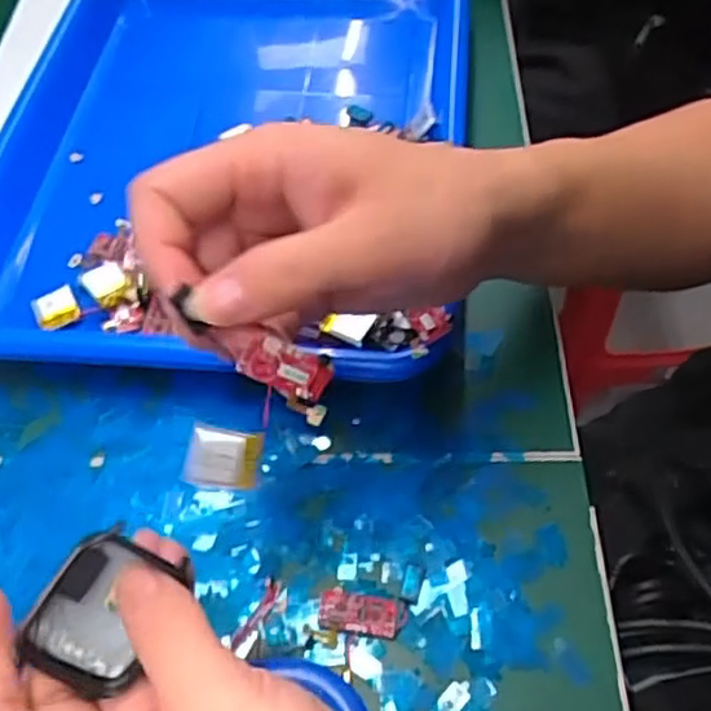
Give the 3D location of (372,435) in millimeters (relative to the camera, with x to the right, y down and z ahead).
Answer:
(8, 36, 354)

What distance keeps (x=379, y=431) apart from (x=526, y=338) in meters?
0.09

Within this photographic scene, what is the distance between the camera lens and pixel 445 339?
339 mm

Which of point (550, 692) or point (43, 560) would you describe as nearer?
point (550, 692)

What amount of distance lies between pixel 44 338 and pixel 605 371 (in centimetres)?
87.0

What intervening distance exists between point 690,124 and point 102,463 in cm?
31.3

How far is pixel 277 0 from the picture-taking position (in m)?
0.54

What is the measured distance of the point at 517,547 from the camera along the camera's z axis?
0.32 meters

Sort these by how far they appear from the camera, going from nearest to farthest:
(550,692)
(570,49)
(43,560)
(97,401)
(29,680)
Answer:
(29,680), (550,692), (43,560), (97,401), (570,49)

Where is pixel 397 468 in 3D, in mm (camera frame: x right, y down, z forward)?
(18, 49, 344)

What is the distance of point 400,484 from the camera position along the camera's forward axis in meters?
0.34

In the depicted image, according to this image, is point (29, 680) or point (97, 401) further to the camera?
point (97, 401)

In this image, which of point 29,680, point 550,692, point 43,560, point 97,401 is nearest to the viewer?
point 29,680

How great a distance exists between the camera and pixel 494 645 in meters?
0.30

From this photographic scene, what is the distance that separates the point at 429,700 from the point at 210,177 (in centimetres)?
20.1

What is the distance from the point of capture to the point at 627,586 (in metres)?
0.38

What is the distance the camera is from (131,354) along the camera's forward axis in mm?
350

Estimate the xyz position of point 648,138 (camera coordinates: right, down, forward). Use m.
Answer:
(0.134, -0.099, 0.360)

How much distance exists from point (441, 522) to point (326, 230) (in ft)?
0.48

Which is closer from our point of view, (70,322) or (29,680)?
(29,680)

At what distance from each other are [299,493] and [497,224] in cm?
14.7

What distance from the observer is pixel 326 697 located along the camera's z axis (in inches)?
10.63

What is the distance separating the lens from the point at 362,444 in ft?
1.15
